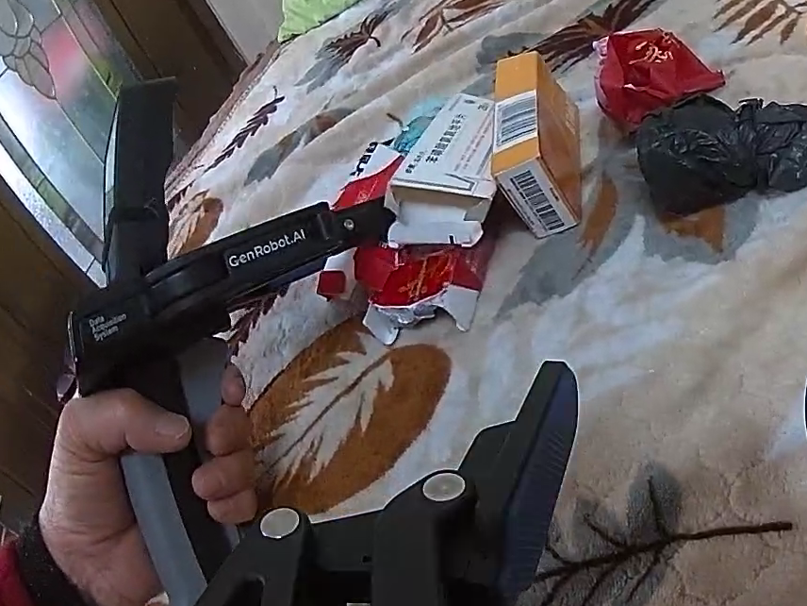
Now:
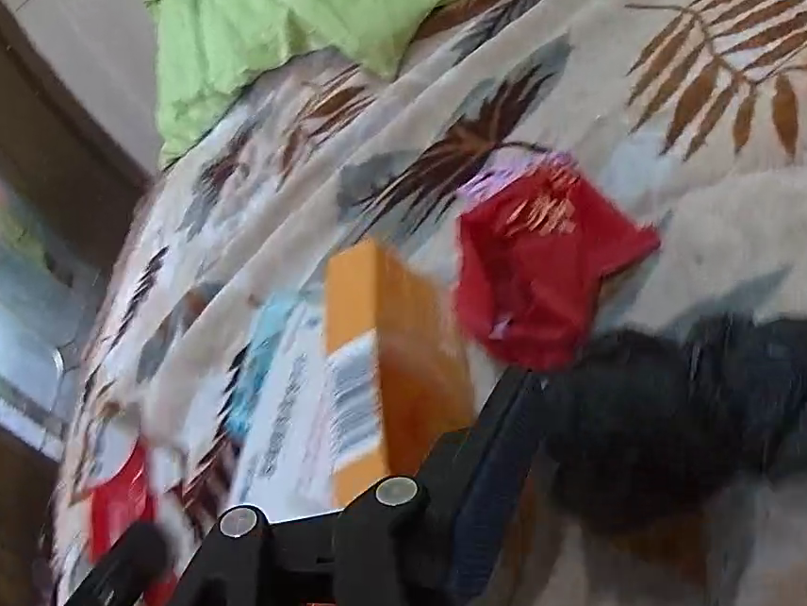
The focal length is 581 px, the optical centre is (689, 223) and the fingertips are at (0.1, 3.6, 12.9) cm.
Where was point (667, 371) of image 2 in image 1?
[723, 112]
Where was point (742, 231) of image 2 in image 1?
[776, 83]
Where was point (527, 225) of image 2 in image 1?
[646, 54]
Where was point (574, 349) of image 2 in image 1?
[671, 104]
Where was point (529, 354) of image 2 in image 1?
[646, 101]
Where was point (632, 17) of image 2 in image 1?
out of view
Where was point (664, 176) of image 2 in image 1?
[732, 52]
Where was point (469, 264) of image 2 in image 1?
[609, 61]
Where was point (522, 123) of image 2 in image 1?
[636, 22]
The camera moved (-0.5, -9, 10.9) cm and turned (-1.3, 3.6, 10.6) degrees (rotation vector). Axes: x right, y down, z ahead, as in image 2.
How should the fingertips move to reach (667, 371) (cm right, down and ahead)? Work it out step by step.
Same point in image 1: (723, 112)
Lens distortion: small
Corrected for the turn = (723, 112) rotated by (1.3, -3.6, -10.6) degrees = (664, 97)
Parallax in y = 97 - 371 = -274 px
Pixels from centre = 97 - 223 = -126 px
Depth = (focal length * move down - pixels from centre * move ahead) / parallax = (581 * (-9) - (-126) * 10.9) / (-274) = (-5229 - (-1373.4)) / (-274) = -3855.6 / (-274) = 14.1 cm
Right of the camera = (x - centre x) * depth / focal length = (667 - 689) * 14.1 / 581 = -0.5 cm
Down from the camera = (y - centre y) * depth / focal length = (371 - 223) * 14.1 / 581 = 3.6 cm
Offset = (right, down, depth) - fingertips = (-0.5, 3.6, 14.1) - (0.1, 3.6, 12.9) = (-0.6, 0.0, 1.2) cm
Would closing now pinch that exact spot? maybe
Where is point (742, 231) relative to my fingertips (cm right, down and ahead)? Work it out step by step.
Same point in image 1: (776, 83)
Lens distortion: small
Corrected for the turn = (776, 83) rotated by (1.3, -3.6, -10.6) degrees = (711, 60)
Parallax in y = 60 - 231 = -171 px
Pixels from centre = 60 - 223 = -163 px
Depth = (focal length * move down - pixels from centre * move ahead) / parallax = (581 * (-9) - (-163) * 10.9) / (-171) = (-5229 - (-1776.7)) / (-171) = -3452.3 / (-171) = 20.2 cm
Right of the camera = (x - centre x) * depth / focal length = (742 - 689) * 20.2 / 581 = 1.8 cm
Down from the camera = (y - centre y) * depth / focal length = (231 - 223) * 20.2 / 581 = 0.3 cm
Offset = (right, down, depth) - fingertips = (1.8, 0.3, 20.2) - (0.1, 3.6, 12.9) = (1.7, -3.3, 7.3) cm
Would closing now pinch that exact spot? no
